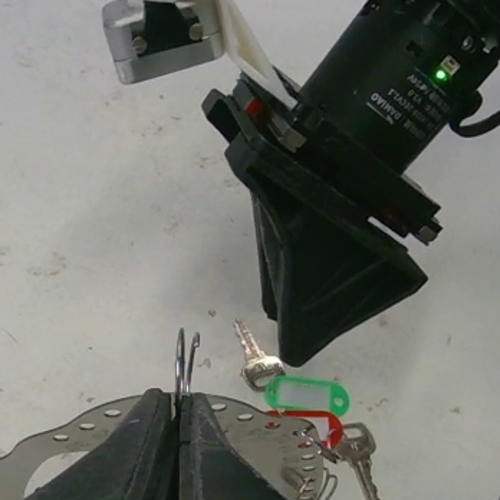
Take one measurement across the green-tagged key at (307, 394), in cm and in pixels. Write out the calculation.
Real span: about 4.9 cm
Endpoints: (266, 390), (349, 400)
Span in pixels = sqrt((349 - 266)^2 + (400 - 390)^2) = 84 px
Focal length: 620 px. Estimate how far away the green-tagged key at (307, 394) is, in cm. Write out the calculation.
Depth = focal length * real span / span in pixels = 620 * 4.9 / 84 = 36.2 cm
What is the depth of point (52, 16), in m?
0.570
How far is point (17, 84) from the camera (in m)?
0.512
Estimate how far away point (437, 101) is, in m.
0.241
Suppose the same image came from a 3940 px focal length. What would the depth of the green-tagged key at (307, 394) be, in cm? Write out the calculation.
Depth = focal length * real span / span in pixels = 3940 * 4.9 / 84 = 229.8 cm
